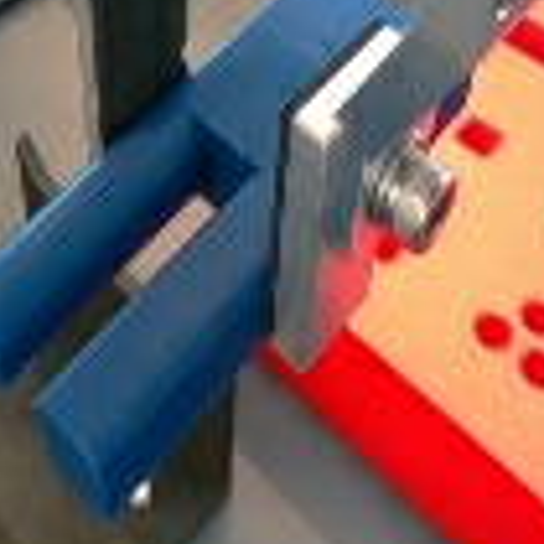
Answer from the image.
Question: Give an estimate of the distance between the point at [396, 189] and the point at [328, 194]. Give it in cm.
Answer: 1.0 cm.

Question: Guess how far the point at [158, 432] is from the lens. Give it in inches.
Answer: 5.0 in.

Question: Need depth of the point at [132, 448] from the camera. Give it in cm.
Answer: 12.4 cm.

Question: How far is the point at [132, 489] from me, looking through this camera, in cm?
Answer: 12.6 cm.

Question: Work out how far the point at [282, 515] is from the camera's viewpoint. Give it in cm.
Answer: 32.9 cm.

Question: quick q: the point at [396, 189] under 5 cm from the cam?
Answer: No.

